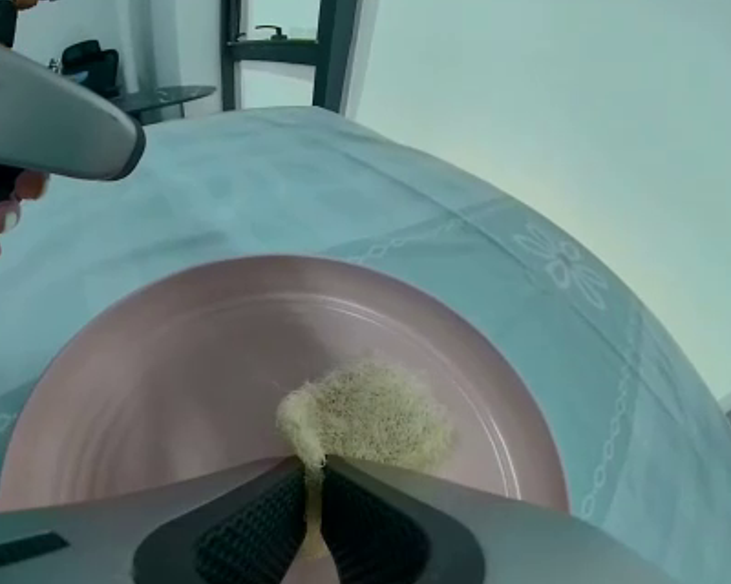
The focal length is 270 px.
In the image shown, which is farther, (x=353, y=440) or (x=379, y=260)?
(x=379, y=260)

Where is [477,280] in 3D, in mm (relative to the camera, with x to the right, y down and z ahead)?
(106, -12, 258)

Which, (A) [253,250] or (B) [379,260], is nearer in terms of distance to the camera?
(A) [253,250]

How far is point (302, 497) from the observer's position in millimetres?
87

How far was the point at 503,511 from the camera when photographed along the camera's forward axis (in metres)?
0.060

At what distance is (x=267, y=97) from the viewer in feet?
4.076

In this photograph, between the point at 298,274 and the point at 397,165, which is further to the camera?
the point at 397,165

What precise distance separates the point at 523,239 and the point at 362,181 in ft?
0.740

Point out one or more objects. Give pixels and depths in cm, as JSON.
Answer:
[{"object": "beige sponge", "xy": [373, 417], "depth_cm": 12.4}]

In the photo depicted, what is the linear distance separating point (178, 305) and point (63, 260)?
16.3 cm

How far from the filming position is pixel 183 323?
0.136 metres

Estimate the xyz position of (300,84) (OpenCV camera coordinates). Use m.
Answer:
(-0.250, -0.921, 1.056)

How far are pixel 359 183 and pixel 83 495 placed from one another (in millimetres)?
385

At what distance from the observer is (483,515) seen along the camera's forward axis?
0.059m

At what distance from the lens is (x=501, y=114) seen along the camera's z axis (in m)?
0.671

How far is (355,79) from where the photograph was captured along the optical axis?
3.042 feet

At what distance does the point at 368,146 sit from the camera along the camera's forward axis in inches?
19.00

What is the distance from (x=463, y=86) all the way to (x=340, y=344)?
2.883ft
